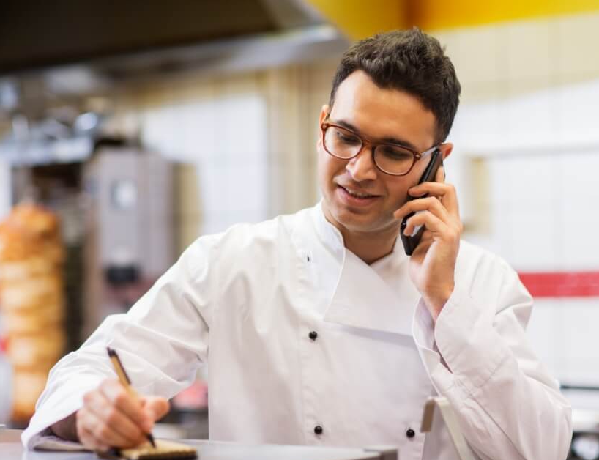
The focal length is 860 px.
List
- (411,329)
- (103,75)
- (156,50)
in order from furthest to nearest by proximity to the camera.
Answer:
1. (103,75)
2. (156,50)
3. (411,329)

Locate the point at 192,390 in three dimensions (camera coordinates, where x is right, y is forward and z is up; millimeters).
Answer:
(-459, 3688, -689)

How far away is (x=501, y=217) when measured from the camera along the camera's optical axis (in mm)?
3545

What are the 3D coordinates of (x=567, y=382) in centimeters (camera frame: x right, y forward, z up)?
(105, 335, -60)

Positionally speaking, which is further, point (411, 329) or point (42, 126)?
point (42, 126)

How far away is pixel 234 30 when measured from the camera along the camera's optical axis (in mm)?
3013

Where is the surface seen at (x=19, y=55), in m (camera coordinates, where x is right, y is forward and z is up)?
(-1.12, 3.42, 0.70)

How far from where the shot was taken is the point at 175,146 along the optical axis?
14.1ft

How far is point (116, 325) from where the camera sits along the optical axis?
56.2 inches

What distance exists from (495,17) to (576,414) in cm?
163

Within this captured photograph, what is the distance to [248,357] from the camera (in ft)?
4.98

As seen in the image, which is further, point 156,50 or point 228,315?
point 156,50

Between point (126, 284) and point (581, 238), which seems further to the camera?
point (126, 284)

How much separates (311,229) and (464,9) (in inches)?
85.6

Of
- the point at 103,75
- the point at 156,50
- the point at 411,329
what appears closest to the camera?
the point at 411,329

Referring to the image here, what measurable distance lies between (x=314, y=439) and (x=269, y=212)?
2.66m

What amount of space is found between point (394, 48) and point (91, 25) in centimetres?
205

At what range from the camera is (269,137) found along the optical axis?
13.3 feet

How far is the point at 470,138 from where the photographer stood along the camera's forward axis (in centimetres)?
358

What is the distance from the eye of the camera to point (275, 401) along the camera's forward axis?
4.88ft

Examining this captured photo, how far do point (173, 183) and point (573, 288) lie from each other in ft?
6.56

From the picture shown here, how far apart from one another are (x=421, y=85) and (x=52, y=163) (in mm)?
3166

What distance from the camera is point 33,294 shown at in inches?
161
